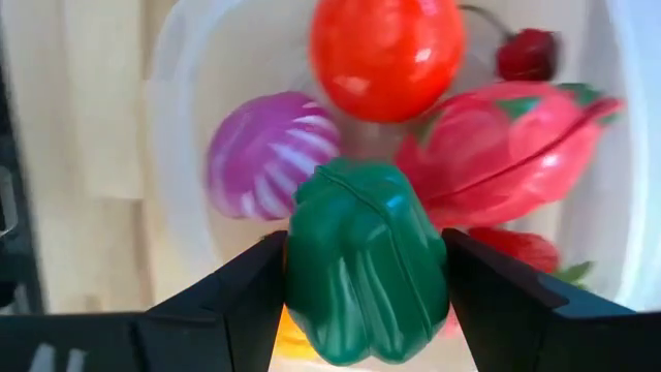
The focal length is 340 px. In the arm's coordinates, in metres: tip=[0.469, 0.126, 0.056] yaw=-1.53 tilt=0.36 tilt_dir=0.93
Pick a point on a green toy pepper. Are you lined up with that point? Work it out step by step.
Green toy pepper: pixel (362, 270)
Where the gripper would land: (369, 244)
Gap right in the image ~ 0.003 m
Gap up in the image ~ 0.002 m
Image right, in the arm's axes = (cos(yaw), sin(yaw)) = (cos(-1.53), sin(-1.53)) = (0.041, -0.999)
Image up, in the arm's axes = (-sin(yaw), cos(yaw)) = (0.999, 0.041)
Move = gap right * image right + gap up * image up = 0.003 * (0.041, -0.999) + 0.002 * (0.999, 0.041) = (0.002, -0.003) m
Target = tip + move = (0.469, 0.126) + (0.002, -0.003) = (0.471, 0.123) m
Length of the move = sqrt(0.002**2 + (-0.003)**2) = 0.004 m
Lined up (within 0.02 m)? 0.004 < 0.02, so yes
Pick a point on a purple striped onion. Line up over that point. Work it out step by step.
Purple striped onion: pixel (271, 154)
Where the gripper would land: (369, 244)
Gap right in the image ~ -0.035 m
Gap up in the image ~ 0.028 m
Image right, in the arm's axes = (cos(yaw), sin(yaw)) = (cos(-1.53), sin(-1.53)) = (0.041, -0.999)
Image up, in the arm's axes = (-sin(yaw), cos(yaw)) = (0.999, 0.041)
Move = gap right * image right + gap up * image up = -0.035 * (0.041, -0.999) + 0.028 * (0.999, 0.041) = (0.027, 0.036) m
Target = tip + move = (0.469, 0.126) + (0.027, 0.036) = (0.496, 0.162) m
Length of the move = sqrt(0.027**2 + 0.036**2) = 0.045 m
Already lined up (within 0.02 m)? 0.045 >= 0.02, so no
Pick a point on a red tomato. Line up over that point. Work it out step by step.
Red tomato: pixel (384, 47)
Where the gripper would land: (369, 244)
Gap right in the image ~ 0.003 m
Gap up in the image ~ 0.061 m
Image right, in the arm's axes = (cos(yaw), sin(yaw)) = (cos(-1.53), sin(-1.53)) = (0.041, -0.999)
Image up, in the arm's axes = (-sin(yaw), cos(yaw)) = (0.999, 0.041)
Move = gap right * image right + gap up * image up = 0.003 * (0.041, -0.999) + 0.061 * (0.999, 0.041) = (0.061, 0.000) m
Target = tip + move = (0.469, 0.126) + (0.061, 0.000) = (0.530, 0.126) m
Length of the move = sqrt(0.061**2 + 0.000**2) = 0.061 m
Already lined up (within 0.02 m)? 0.061 >= 0.02, so no
